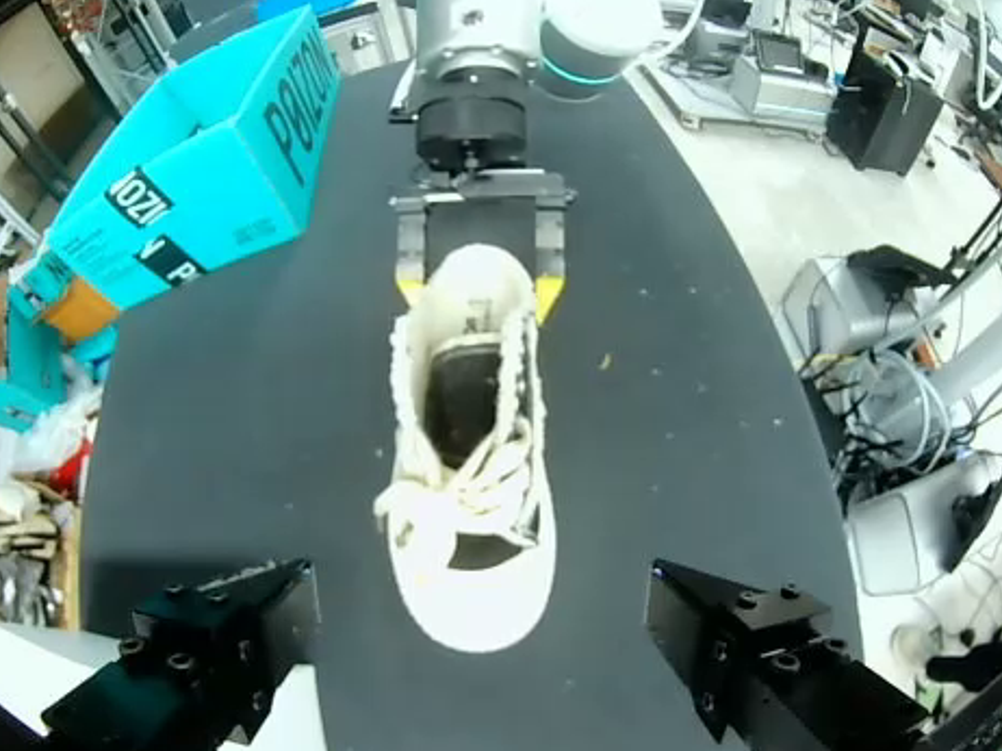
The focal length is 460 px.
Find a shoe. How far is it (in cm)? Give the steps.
Pixel: (463, 511)
Edge pixels: (395, 456), (544, 443)
Span in pixels = √((544 - 395)² + (456 - 443)²) = 150 px
Actual span ≈ 7.5 cm
Distance from the camera = focal length × actual span / span in pixels = 460 × 7.5 / 150 = 23.0 cm
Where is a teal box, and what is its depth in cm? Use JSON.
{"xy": [202, 181], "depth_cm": 32.5}
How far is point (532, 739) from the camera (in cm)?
23.1
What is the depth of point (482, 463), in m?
0.219
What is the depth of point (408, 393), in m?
0.230
